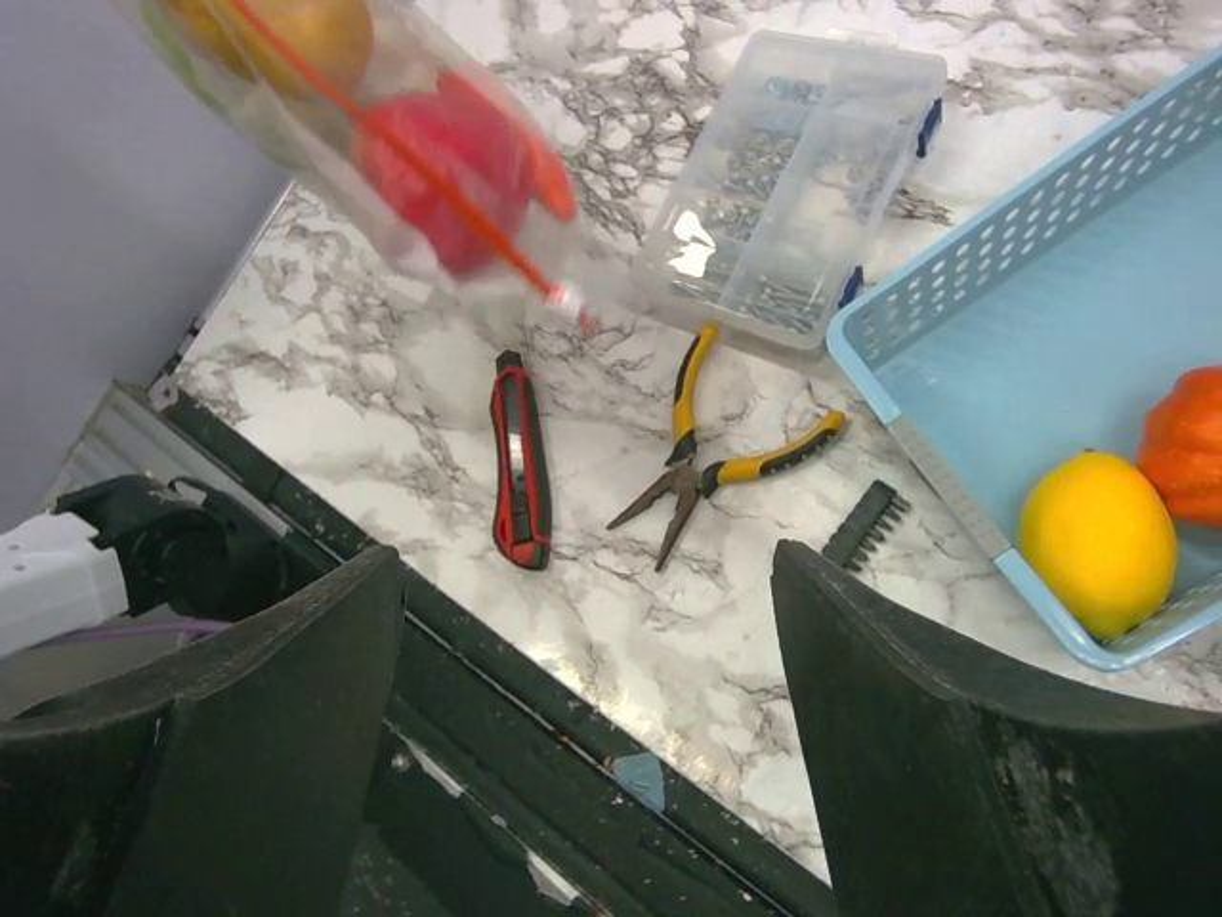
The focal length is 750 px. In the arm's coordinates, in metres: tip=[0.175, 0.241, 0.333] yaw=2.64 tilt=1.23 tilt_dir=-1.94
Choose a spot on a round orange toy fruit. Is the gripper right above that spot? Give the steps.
Round orange toy fruit: pixel (1180, 447)
Where the gripper would land: (797, 663)
Gap right in the picture ≈ 0.190 m
Gap up in the picture ≈ 0.086 m
Picture right, in the arm's axes = (cos(yaw), sin(yaw)) = (cos(2.64), sin(2.64)) = (-0.877, 0.481)
Picture up, in the arm's axes = (-sin(yaw), cos(yaw)) = (-0.481, -0.877)
Move = gap right × picture right + gap up × picture up = 0.190 × (-0.877, 0.481) + 0.086 × (-0.481, -0.877) = (-0.208, 0.016) m
New position = tip + move = (0.175, 0.241) + (-0.208, 0.016) = (-0.033, 0.257) m
Length of the move = √((-0.208)² + 0.016²) = 0.209 m
Lined up (within 0.02 m)? 0.209 ≥ 0.02, so no
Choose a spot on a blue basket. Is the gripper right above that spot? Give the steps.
Blue basket: pixel (1020, 348)
Where the gripper would land: (797, 663)
Gap right in the picture ≈ 0.143 m
Gap up in the picture ≈ 0.172 m
Picture right, in the arm's axes = (cos(yaw), sin(yaw)) = (cos(2.64), sin(2.64)) = (-0.877, 0.481)
Picture up, in the arm's axes = (-sin(yaw), cos(yaw)) = (-0.481, -0.877)
Move = gap right × picture right + gap up × picture up = 0.143 × (-0.877, 0.481) + 0.172 × (-0.481, -0.877) = (-0.208, -0.082) m
New position = tip + move = (0.175, 0.241) + (-0.208, -0.082) = (-0.033, 0.159) m
Length of the move = √((-0.208)² + (-0.082)²) = 0.224 m
Lined up (within 0.02 m)? 0.224 ≥ 0.02, so no
